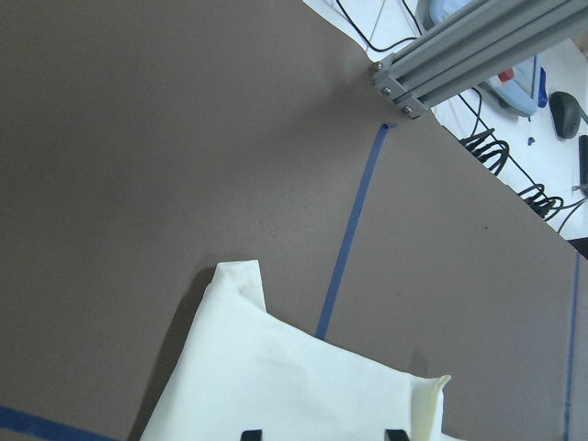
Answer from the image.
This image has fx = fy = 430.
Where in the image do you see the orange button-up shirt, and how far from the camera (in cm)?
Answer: I can't find the orange button-up shirt in this picture.
Tell me the distance from the viewpoint to the aluminium post at pixel [458, 54]. Answer in cm. A rough figure will do.
Answer: The depth is 37 cm.
